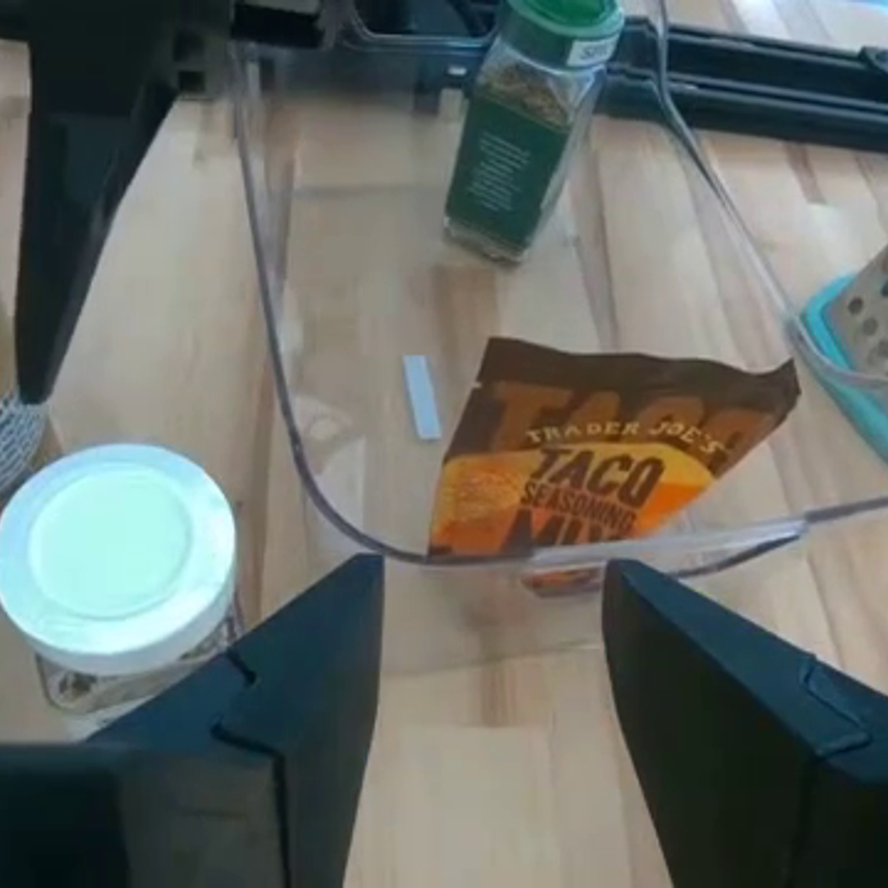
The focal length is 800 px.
1. Would a gripper nudging the white lid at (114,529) straight to the image's closest side edge push it left or right?
1. right
2. left
2
2. If the gripper moves left in the camera's view, relative to the white lid is it heading away from it or toward it?
1. away from it
2. toward it
2
